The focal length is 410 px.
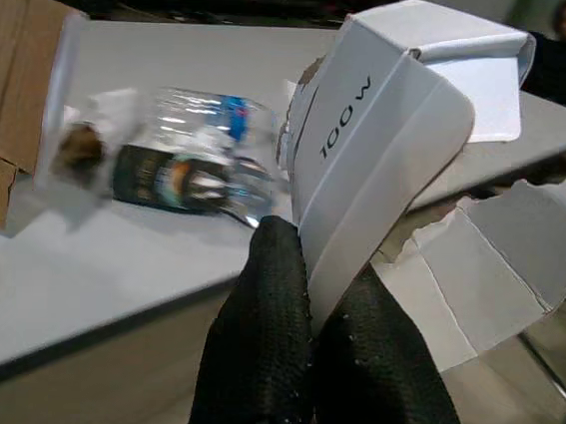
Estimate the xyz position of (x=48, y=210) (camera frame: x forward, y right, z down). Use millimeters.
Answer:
(280, -165, -1)

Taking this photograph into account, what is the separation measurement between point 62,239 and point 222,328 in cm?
24.0

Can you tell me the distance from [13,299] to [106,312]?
0.163 feet

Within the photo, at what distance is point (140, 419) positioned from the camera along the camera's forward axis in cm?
85.0

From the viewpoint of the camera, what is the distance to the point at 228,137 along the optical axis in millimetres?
377

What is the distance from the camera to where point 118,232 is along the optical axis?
27.7 cm

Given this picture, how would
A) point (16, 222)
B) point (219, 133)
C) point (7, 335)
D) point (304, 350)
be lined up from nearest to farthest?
point (304, 350)
point (7, 335)
point (16, 222)
point (219, 133)

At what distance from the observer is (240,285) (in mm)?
66

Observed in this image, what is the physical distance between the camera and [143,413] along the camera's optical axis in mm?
837

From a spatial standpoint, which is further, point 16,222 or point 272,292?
point 16,222

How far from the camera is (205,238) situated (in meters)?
0.290

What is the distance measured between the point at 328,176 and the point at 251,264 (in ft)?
0.072

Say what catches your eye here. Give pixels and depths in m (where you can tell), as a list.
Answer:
- flattened white carton (381,128)
- crushed plastic bottle (193,142): 0.336 m
- dark-labelled wrapper (157,179): 0.294 m

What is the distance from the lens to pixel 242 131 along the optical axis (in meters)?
0.387

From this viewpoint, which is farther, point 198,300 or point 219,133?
point 219,133

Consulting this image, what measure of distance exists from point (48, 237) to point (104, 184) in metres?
0.067

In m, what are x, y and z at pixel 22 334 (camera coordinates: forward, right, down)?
(0.204, -0.133, 0.063)

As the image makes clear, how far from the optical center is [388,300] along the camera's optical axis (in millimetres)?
67
